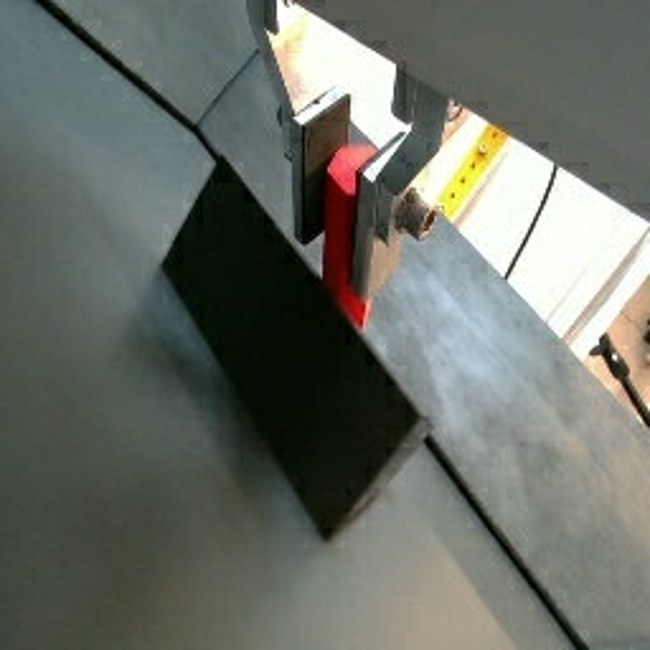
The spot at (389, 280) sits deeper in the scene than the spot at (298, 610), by 13 inches.
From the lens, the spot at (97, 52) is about 15 inches away.
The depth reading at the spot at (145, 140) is 12 inches.
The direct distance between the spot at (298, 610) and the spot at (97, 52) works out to 17 inches.
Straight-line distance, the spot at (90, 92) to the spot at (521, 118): 12 inches.
